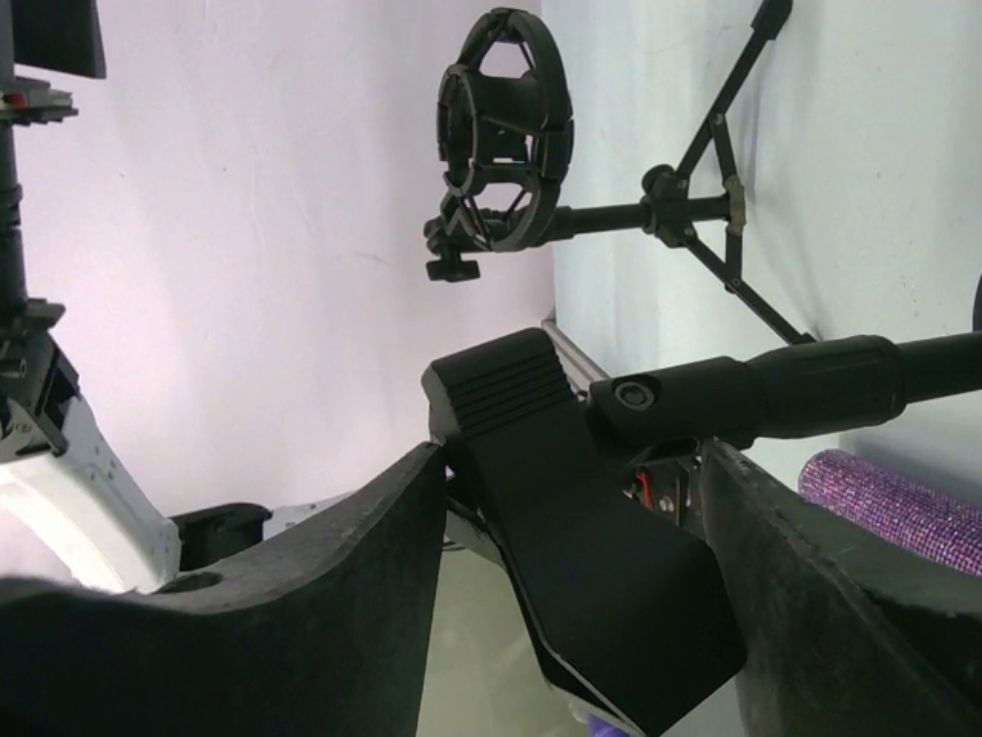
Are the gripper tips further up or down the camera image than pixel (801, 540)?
Up.
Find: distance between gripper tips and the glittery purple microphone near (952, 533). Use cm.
Roughly 19.2cm.
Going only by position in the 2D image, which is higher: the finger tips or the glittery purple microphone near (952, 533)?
The finger tips.
